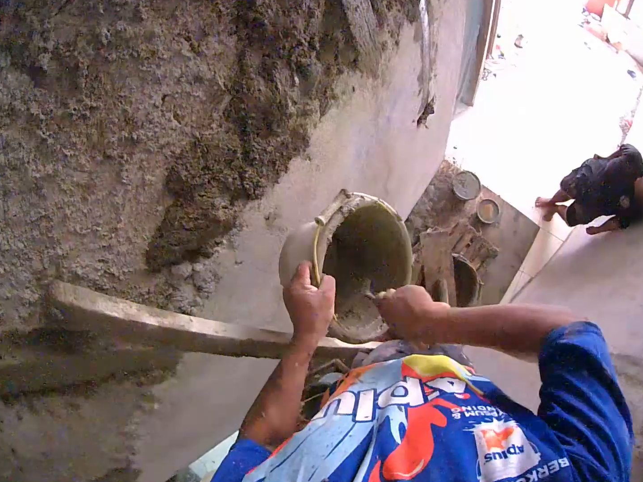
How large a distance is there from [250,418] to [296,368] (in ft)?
0.376

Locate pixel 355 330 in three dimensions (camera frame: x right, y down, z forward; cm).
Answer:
(6.7, 17.7, 52.4)

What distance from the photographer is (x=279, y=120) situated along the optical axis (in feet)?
1.520

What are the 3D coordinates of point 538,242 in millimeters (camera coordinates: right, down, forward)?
(1732, -16, 1691)

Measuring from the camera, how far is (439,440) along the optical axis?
0.571 feet

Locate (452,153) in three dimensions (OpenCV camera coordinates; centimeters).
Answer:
(109.1, -75.1, 203.5)

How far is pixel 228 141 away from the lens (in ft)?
1.368

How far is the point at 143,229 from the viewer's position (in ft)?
1.212

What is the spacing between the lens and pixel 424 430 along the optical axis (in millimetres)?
196

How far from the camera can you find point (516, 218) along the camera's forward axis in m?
1.805

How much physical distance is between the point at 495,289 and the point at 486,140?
45.47 inches

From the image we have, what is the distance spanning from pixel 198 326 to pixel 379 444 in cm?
35.3

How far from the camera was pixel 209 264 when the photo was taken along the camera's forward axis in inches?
20.76

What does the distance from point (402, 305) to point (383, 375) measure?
0.370 feet

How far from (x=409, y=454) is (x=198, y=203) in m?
0.456

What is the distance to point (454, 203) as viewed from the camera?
6.617 ft

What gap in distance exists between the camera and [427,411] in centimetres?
22.7
